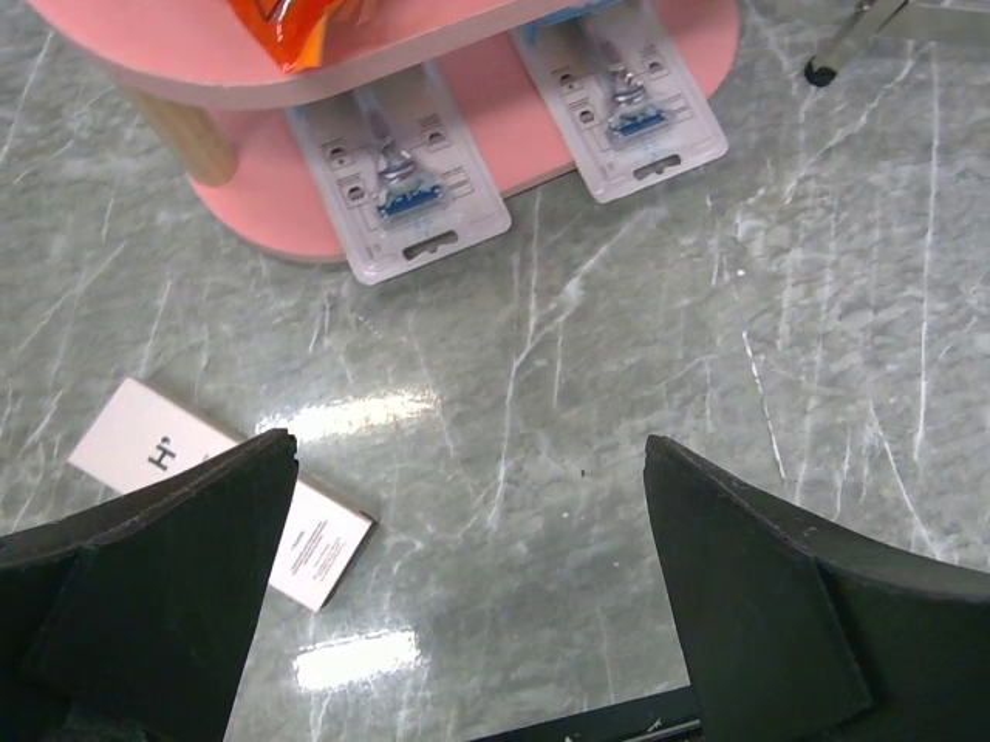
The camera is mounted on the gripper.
so is the orange snack packet at (290, 27) within 300 millimeters of the fingertips in a straight line or what?
Yes.
When the orange snack packet at (290, 27) is moved over to the wooden post at (208, 155), does it end up farther from the camera or closer to it?
farther
Do the jaws appear to the right of the wooden post at (208, 155)?
Yes.
